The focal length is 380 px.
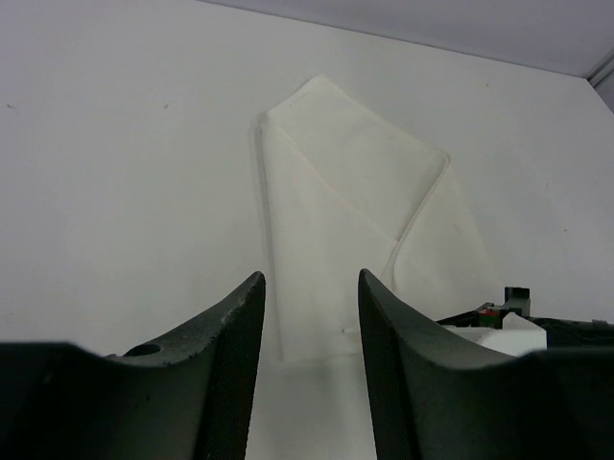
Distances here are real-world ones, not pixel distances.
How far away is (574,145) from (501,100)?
133mm

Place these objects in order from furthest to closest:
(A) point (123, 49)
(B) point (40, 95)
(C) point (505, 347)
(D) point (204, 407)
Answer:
(A) point (123, 49) → (B) point (40, 95) → (C) point (505, 347) → (D) point (204, 407)

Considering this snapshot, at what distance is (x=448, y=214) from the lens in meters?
0.412

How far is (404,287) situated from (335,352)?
0.308 ft

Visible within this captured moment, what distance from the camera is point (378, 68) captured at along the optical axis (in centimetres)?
52.2

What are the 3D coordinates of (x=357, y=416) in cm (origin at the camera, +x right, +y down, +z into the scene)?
(3.3, 13.7, 27.8)

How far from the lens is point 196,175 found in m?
0.342

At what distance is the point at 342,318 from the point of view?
1.026 feet

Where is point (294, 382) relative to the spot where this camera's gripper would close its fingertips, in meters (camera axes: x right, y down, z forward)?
(-0.012, 0.093, 0.127)

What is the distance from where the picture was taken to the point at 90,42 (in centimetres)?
38.7

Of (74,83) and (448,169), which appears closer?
(74,83)

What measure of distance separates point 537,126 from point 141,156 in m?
0.563

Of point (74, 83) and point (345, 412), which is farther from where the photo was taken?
point (74, 83)

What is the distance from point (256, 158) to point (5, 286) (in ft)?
0.733

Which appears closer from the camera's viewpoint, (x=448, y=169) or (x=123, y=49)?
(x=123, y=49)

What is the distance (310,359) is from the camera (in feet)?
0.947

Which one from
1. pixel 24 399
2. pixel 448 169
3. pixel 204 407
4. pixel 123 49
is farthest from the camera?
pixel 448 169

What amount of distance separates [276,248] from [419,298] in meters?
0.139

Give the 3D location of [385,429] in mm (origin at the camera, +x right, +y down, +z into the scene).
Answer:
(19, 52, 98)

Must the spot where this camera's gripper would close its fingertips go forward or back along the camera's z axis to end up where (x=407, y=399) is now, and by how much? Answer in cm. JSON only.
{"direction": "back", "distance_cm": 7.4}

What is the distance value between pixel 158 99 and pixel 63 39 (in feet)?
0.384

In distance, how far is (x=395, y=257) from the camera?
0.360 meters

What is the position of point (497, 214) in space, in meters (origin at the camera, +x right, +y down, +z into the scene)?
(0.217, -0.021, 0.440)

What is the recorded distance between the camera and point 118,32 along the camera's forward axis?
1.338ft

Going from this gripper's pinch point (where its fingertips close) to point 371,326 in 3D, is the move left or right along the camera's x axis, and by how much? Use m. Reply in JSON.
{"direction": "right", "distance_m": 0.021}

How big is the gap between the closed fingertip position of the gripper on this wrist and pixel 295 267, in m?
0.176

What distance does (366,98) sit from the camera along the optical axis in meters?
0.477
